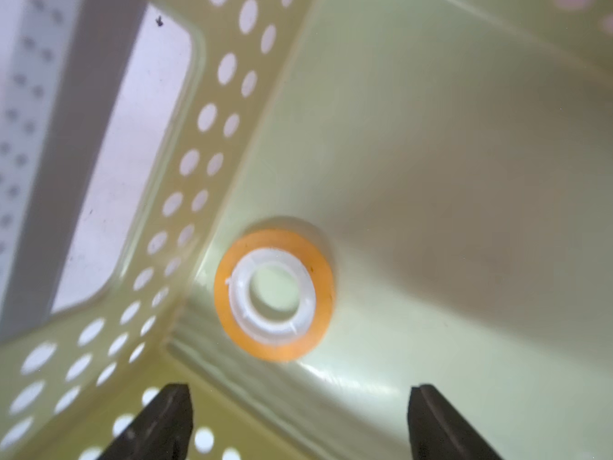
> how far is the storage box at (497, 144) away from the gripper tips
approx 10.7 cm
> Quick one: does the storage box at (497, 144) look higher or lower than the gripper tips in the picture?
higher
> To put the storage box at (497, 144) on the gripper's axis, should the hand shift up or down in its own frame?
up
